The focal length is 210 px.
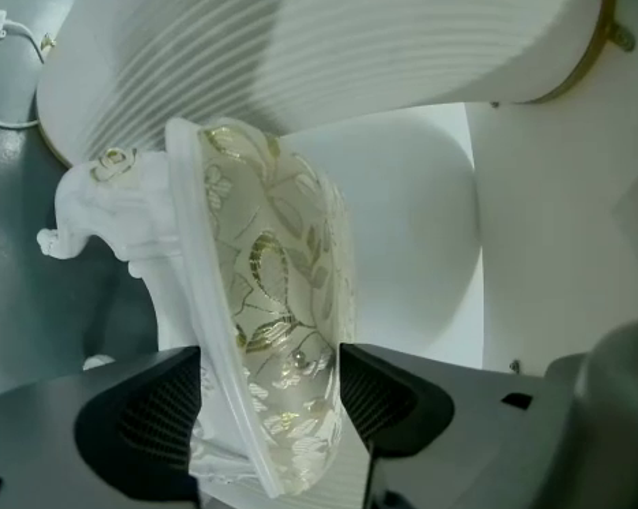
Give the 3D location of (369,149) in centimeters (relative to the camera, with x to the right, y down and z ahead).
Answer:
(12.2, -23.8, 44.2)

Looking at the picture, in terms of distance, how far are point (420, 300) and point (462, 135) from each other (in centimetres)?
38.6

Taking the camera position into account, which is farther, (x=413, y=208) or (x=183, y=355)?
(x=413, y=208)

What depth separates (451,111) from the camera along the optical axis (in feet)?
1.25

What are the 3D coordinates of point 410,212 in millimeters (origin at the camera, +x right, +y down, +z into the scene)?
(206, -92, 449)

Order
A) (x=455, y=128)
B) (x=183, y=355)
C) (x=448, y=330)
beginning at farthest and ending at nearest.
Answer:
(x=448, y=330) → (x=455, y=128) → (x=183, y=355)

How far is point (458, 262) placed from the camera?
44.6 centimetres

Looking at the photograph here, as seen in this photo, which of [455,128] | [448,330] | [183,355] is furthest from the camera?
[448,330]

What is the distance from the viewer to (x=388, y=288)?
0.49 meters

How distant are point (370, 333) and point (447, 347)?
0.19 m

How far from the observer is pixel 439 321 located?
18.43 inches

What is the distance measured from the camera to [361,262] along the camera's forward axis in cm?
49.4

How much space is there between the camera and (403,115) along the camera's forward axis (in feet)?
1.34

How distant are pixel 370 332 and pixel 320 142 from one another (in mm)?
485

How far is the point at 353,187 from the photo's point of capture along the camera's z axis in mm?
466

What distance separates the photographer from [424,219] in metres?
0.45

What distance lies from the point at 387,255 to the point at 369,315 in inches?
6.12

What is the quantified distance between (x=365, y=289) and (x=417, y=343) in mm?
186

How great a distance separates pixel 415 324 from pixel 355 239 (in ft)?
0.83

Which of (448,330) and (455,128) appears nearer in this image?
(455,128)

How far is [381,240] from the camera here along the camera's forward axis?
18.68 inches

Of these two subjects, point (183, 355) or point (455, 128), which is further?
point (455, 128)

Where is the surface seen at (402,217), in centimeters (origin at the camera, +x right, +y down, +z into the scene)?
(18.8, -8.0, 45.5)
